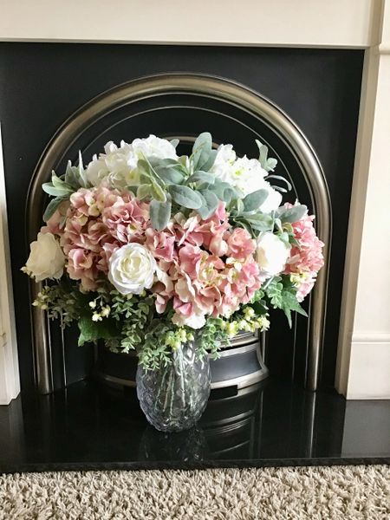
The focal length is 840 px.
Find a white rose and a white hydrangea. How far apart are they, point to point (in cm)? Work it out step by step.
White rose: pixel (132, 269), depth ≈ 135.8 cm
White hydrangea: pixel (126, 161), depth ≈ 143.6 cm
Gap across the image ≈ 18.5 cm
Depth gap = 143.6 − 135.8 = 7.8 cm
Distance = √(gap across the image² + depth gap²) = √(18.5² + 7.8²) = 20.1 cm
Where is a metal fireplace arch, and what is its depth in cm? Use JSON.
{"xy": [200, 92], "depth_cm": 167.4}
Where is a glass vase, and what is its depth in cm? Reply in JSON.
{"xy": [175, 390], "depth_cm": 160.7}
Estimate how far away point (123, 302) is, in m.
1.450
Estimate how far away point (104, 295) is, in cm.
145.7
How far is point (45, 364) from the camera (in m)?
1.799
